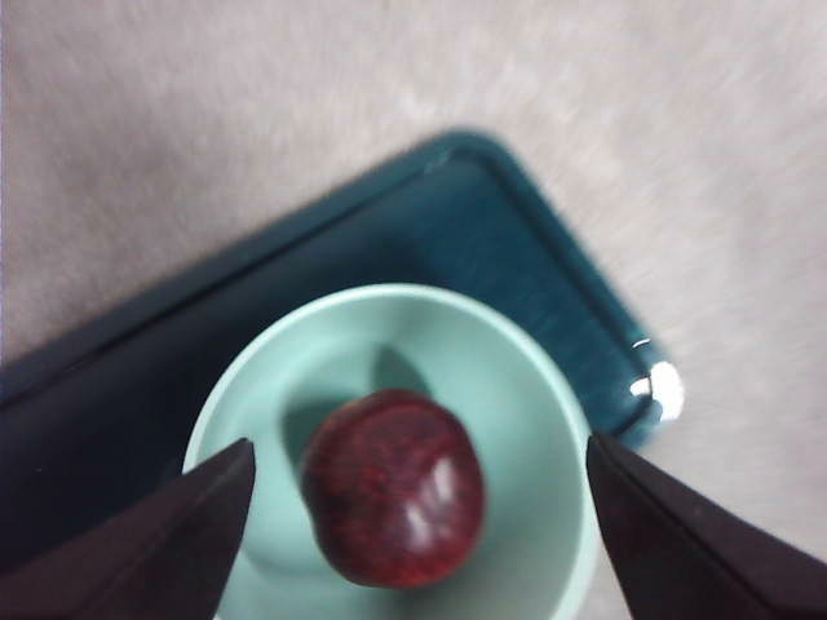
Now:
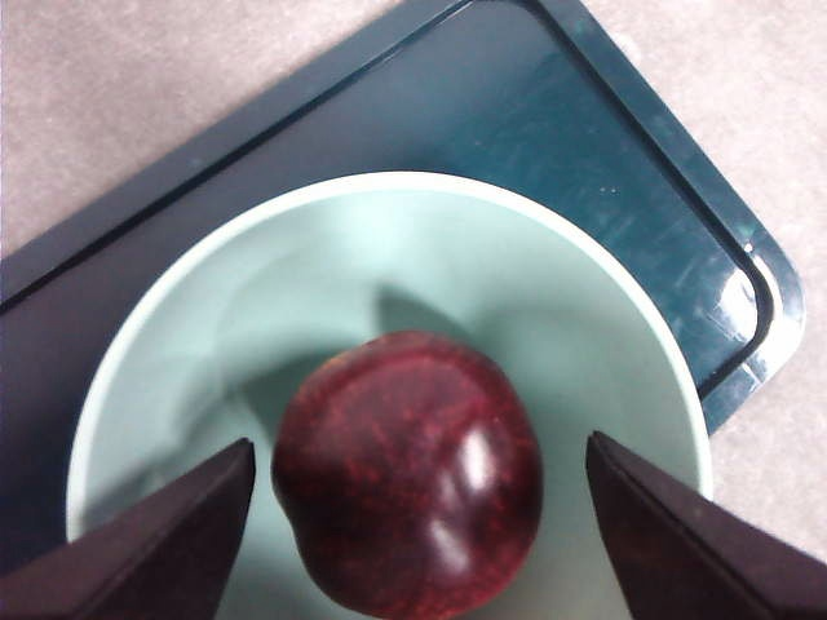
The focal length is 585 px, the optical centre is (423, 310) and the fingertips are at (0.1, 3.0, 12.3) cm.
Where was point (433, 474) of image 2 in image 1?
[418, 482]
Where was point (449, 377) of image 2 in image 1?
[430, 420]
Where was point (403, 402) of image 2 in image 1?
[400, 433]
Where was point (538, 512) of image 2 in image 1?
[483, 513]
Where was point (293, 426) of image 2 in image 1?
[324, 448]
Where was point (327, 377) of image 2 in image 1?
[349, 414]
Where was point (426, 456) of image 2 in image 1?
[413, 470]
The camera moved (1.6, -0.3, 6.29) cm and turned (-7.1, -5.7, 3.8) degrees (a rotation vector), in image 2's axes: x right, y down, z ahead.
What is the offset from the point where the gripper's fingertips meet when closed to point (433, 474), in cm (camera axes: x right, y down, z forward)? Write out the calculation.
In image 1: (418, 482)
Lens distortion: small
Corrected for the turn = (418, 482) rotated by (7.1, 5.7, -3.8) degrees = (485, 404)
Parallax in y = 404 - 474 = -70 px
Pixels from centre = 404 - 310 = 94 px
Depth = (focal length × move down - pixels from centre × move ahead) / parallax = (585 × (-0.3) - 94 × 6.29) / (-70) = (-175.5 - 591.26) / (-70) = -766.76 / (-70) = 11.0 cm
Right of the camera = (x - centre x) × depth / focal length = (433 - 423) × 11.0 / 585 = 0.2 cm
Down from the camera = (y - centre y) × depth / focal length = (474 - 310) × 11.0 / 585 = 3.1 cm
From the fingertips = (right, down, depth) - fingertips = (0.2, 3.1, 11.0) - (0.1, 3.0, 12.3) = (0.1, 0.1, -1.3) cm
Would the fingertips close on that exact spot? yes
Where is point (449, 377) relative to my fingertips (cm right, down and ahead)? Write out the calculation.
In image 1: (430, 420)
Lens distortion: small
Corrected for the turn = (430, 420) rotated by (7.1, 5.7, -3.8) degrees = (493, 344)
Parallax in x = 493 - 449 = 44 px
Pixels from centre = 493 - 423 = 70 px
Depth = (focal length × move right - pixels from centre × move ahead) / parallax = (585 × 1.6 - 70 × 6.29) / 44 = (936 - 440.3) / 44 = 495.7 / 44 = 11.3 cm
Right of the camera = (x - centre x) × depth / focal length = (449 - 423) × 11.3 / 585 = 0.5 cm
Down from the camera = (y - centre y) × depth / focal length = (377 - 310) × 11.3 / 585 = 1.3 cm
From the fingertips = (right, down, depth) - fingertips = (0.5, 1.3, 11.3) - (0.1, 3.0, 12.3) = (0.4, -1.7, -1.0) cm
Would the fingertips close on that exact spot? no
